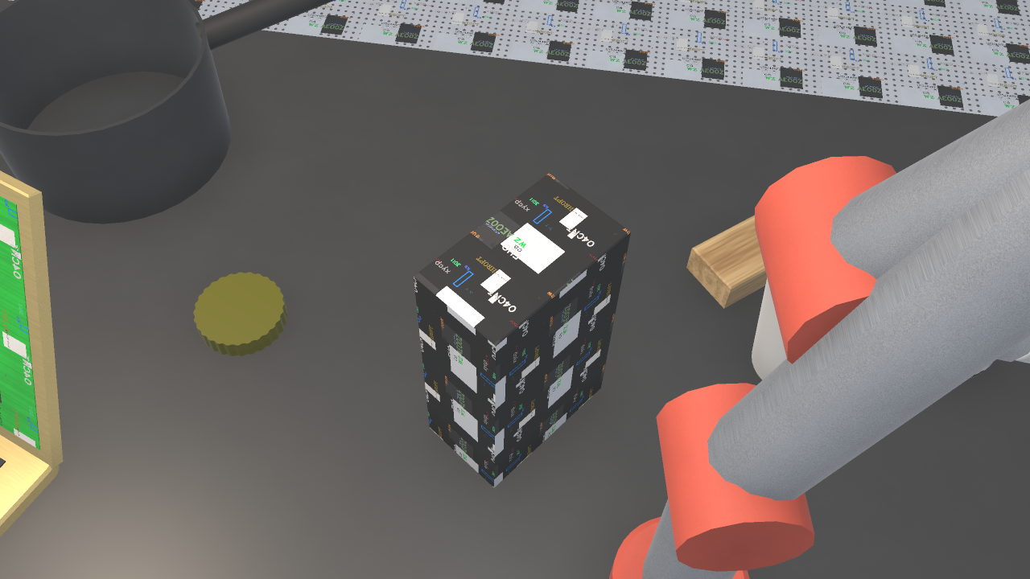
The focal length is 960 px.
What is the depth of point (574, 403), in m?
0.620
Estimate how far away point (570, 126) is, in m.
0.786
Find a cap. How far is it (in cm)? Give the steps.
Pixel: (241, 314)
Endpoints: (198, 331), (282, 297)
Size in pixels = sqrt((282 - 198)**2 + (331 - 297)**2) = 91 px
Real size ~ 6.0 cm
Depth = focal length * real size / size in pixels = 960 * 6.0 / 91 = 63.3 cm
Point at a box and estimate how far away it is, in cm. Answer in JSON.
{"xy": [519, 324], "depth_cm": 47.2}
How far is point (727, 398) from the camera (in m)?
0.417
